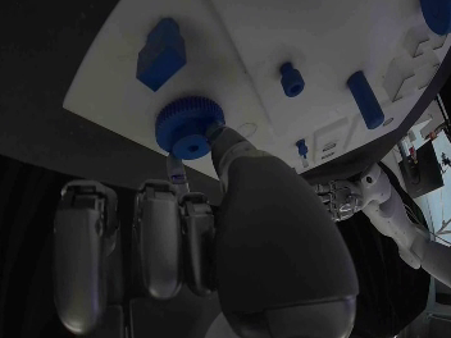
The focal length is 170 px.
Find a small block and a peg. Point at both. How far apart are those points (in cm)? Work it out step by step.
Small block: pixel (159, 53), depth: about 6.4 cm
Peg: pixel (290, 78), depth: about 9.1 cm
Difference across the image: about 6.8 cm
Depth difference = 9.1 - 6.4 = 2.7 cm
Total distance = sqrt(difference across the image^2 + depth difference^2) = sqrt(6.8^2 + 2.7^2) = 7.3 cm
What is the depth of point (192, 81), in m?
0.11
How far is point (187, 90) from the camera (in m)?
0.12
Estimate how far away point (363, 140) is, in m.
0.26
